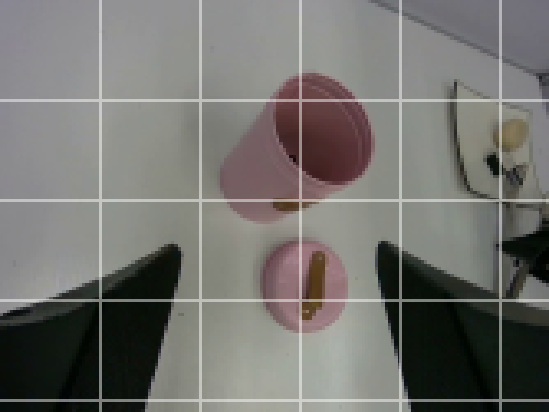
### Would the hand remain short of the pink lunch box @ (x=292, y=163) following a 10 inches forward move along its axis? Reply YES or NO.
NO.

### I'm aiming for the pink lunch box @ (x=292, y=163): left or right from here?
Looks like right.

